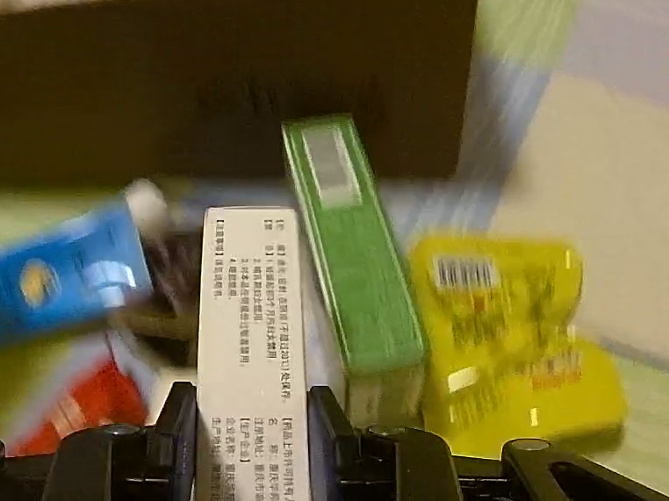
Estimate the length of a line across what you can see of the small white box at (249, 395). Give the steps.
Real size ~ 2.2 cm
Edge pixels: (197, 395), (305, 395)
Size in pixels = 305 - 197 = 108 px
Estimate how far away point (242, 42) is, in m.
0.264
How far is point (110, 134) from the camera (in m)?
0.316
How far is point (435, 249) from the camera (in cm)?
28.4
